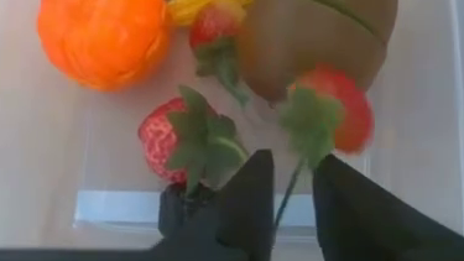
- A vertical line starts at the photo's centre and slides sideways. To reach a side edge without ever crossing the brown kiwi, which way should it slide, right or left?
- Left
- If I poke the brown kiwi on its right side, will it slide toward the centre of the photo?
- Yes
